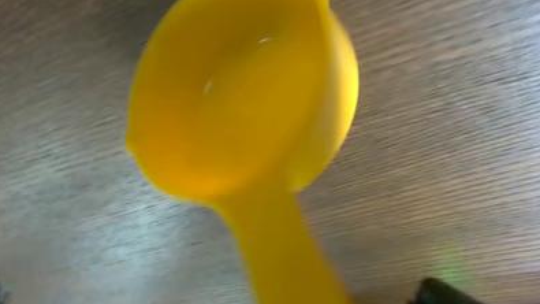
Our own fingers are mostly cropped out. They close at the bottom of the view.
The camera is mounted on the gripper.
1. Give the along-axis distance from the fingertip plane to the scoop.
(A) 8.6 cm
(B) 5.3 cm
(B) 5.3 cm
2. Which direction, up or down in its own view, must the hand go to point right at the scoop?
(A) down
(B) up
(B) up
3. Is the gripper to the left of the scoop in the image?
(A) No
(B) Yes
(B) Yes
